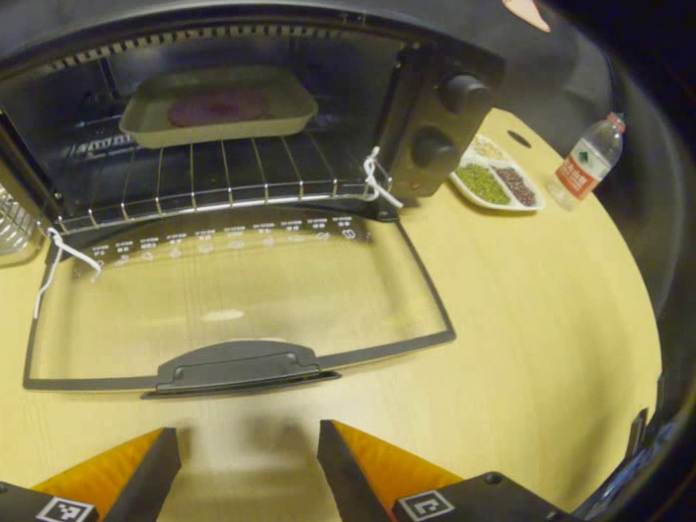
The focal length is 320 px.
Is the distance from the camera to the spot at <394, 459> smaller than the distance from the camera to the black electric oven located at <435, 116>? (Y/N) Y.
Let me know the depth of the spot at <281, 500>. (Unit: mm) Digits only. 135
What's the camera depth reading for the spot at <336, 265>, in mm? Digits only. 243
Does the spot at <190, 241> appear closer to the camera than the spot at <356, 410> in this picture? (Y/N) N.
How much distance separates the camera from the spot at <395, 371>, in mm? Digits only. 206
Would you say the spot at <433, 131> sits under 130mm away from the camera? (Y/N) N.
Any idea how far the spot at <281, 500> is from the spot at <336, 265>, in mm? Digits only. 191
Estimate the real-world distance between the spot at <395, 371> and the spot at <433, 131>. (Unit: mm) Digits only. 192
